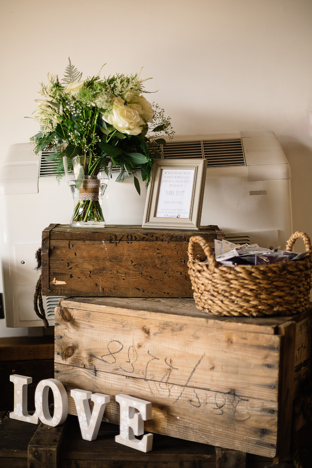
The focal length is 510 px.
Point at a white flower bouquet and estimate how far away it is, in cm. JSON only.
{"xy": [100, 128], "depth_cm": 136.1}
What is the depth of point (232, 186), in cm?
153.1
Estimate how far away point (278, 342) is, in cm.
106.9
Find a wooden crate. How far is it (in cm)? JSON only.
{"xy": [117, 261], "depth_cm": 130.2}
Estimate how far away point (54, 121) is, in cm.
134.8
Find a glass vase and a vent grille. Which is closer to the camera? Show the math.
Glass vase: pixel (87, 188), depth ≈ 139.4 cm
Vent grille: pixel (180, 151), depth ≈ 158.8 cm
Depths: 139.4 < 158.8
Answer: glass vase
